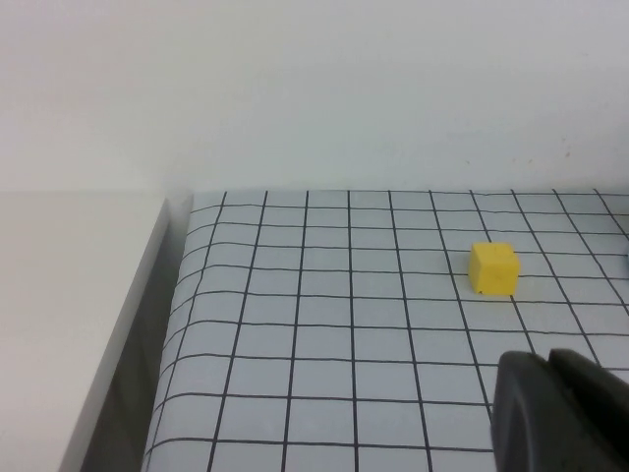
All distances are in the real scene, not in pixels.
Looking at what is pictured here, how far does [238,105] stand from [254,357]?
11.06 inches

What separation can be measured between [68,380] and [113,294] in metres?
0.10

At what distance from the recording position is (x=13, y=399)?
42.7 centimetres

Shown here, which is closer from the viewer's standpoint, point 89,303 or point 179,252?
point 89,303

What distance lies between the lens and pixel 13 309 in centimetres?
50.9

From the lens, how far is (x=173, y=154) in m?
0.65

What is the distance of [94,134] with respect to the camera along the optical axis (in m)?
0.64

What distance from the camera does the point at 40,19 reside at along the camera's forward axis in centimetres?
56.8

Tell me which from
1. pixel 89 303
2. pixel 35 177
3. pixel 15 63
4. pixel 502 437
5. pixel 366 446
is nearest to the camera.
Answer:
pixel 502 437

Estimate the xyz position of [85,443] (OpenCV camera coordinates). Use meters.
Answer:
(-0.161, 0.141, 0.419)

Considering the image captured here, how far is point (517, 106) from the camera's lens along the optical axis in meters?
0.62

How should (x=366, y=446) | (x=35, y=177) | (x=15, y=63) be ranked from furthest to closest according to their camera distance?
1. (x=35, y=177)
2. (x=15, y=63)
3. (x=366, y=446)

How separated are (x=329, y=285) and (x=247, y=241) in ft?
0.35

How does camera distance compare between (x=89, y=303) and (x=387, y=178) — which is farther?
(x=387, y=178)

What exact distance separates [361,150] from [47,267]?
13.17 inches

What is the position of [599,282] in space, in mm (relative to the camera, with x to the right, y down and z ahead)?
(250, 37, 535)

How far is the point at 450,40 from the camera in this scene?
583mm

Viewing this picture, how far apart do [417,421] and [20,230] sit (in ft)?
1.45

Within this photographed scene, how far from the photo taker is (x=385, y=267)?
554 millimetres

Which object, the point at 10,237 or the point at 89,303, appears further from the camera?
the point at 10,237

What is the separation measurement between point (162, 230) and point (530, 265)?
377 millimetres

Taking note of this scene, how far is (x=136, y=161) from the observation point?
0.65m

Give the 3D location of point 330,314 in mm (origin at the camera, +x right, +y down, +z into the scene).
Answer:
(12, 61, 500)
